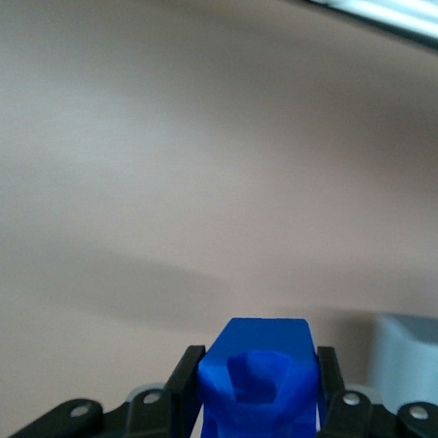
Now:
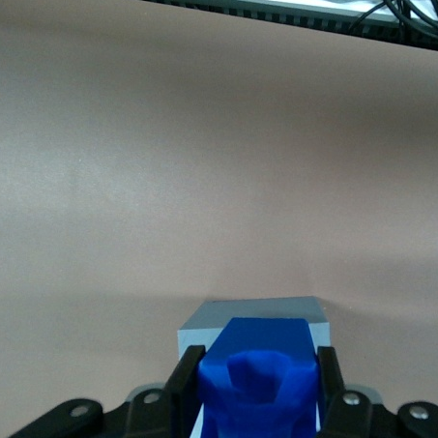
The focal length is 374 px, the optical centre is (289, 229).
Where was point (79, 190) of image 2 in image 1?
[294, 195]
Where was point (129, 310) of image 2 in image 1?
[316, 309]
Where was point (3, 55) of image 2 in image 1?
[250, 62]
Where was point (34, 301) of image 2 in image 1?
[235, 286]
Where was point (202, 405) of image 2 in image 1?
on the gripper
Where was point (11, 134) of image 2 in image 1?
[243, 134]
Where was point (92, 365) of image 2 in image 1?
hidden
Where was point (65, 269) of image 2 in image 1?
[267, 262]
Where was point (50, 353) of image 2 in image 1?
hidden
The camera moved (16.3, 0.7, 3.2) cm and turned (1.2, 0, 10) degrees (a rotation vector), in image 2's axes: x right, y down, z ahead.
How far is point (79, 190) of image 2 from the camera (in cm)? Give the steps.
Same point in image 1: (294, 195)
Lens distortion: small
With the camera's turn undone = (294, 195) rotated by (-1.2, 0, -10) degrees = (289, 202)
Shift in x = 289 − 79 = 210 px
Pixels from centre = 289 − 289 = 0 px
Depth = (focal length × move right − pixels from centre × move ahead) ÷ shift = (374 × 16.3 − 0 × 3.2) ÷ 210 = (6096.2 − 0) ÷ 210 = 6096.2 ÷ 210 = 29.0 cm
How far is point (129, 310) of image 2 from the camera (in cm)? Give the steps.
Same point in image 1: (316, 309)
Lens distortion: small
With the camera's turn undone = (316, 309) rotated by (-1.2, 0, -10) degrees = (330, 311)
Shift in x = 330 − 129 = 201 px
Pixels from centre = 330 − 289 = 41 px
Depth = (focal length × move right − pixels from centre × move ahead) ÷ shift = (374 × 16.3 − 41 × 3.2) ÷ 201 = (6096.2 − 131.2) ÷ 201 = 5965 ÷ 201 = 29.7 cm
